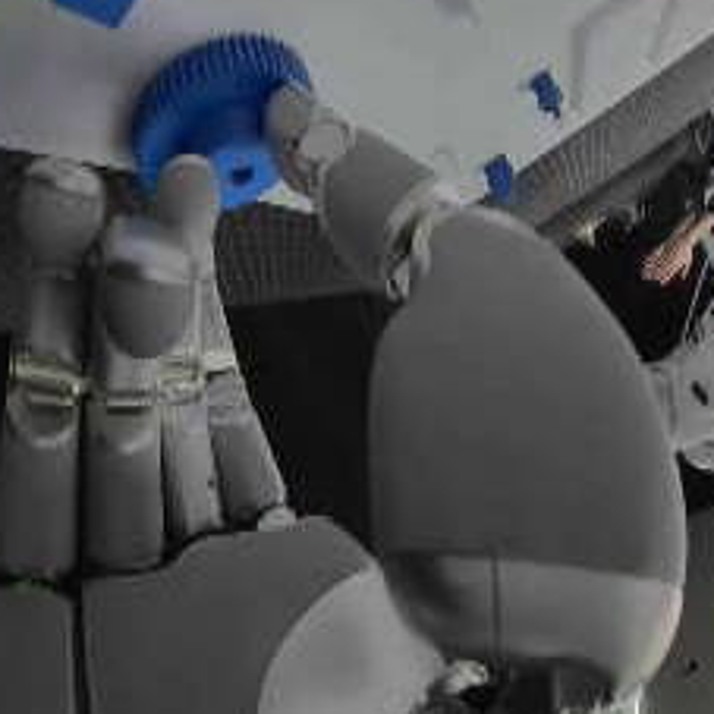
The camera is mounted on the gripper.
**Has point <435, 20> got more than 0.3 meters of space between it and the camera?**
No

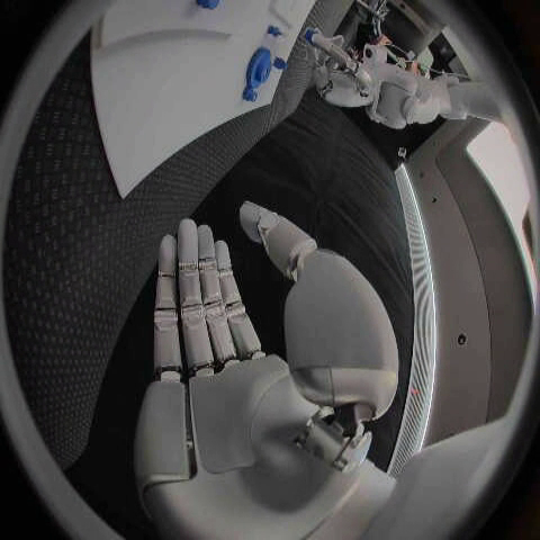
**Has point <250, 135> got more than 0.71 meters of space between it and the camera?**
No

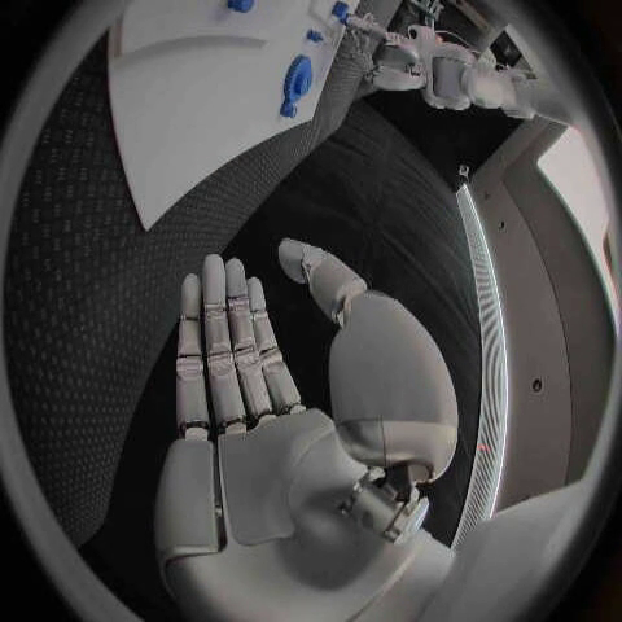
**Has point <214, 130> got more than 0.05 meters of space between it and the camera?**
Yes

